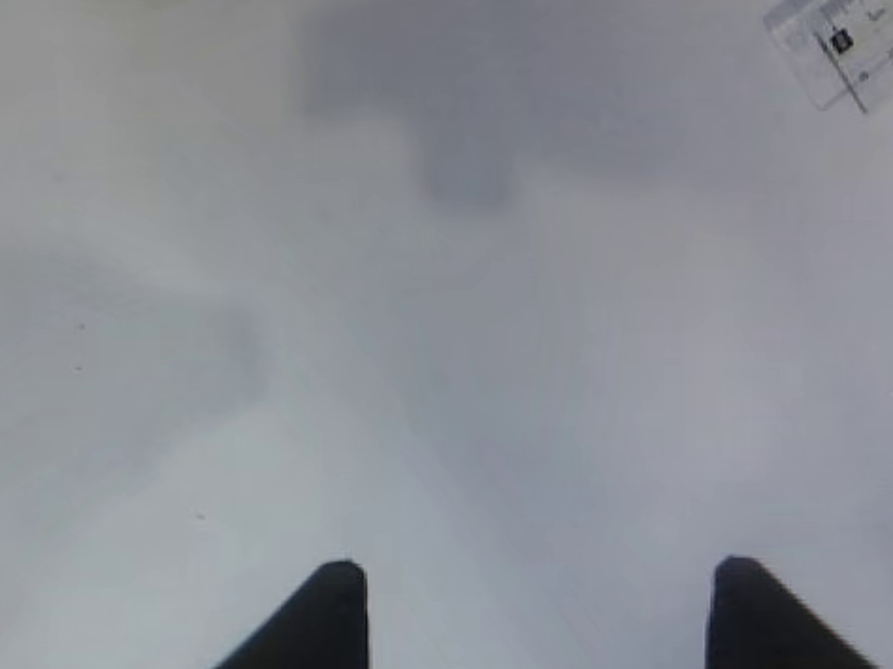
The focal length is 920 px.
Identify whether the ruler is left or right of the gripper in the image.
Right.

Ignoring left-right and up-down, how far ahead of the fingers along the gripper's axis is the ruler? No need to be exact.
7 inches.

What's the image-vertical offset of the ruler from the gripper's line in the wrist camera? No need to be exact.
Up: 3 inches.

